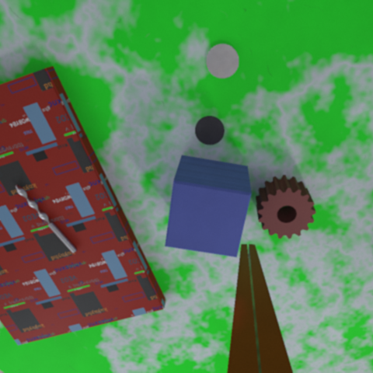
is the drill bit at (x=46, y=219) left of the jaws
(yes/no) Yes
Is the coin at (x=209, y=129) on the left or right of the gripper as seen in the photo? Left
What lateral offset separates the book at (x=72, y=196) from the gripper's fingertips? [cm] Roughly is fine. Left by 12 cm
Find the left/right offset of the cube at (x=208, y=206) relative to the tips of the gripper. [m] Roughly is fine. Left by 0.02 m
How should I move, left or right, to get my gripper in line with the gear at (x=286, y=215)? Right
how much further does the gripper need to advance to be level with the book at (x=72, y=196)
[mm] 105 mm
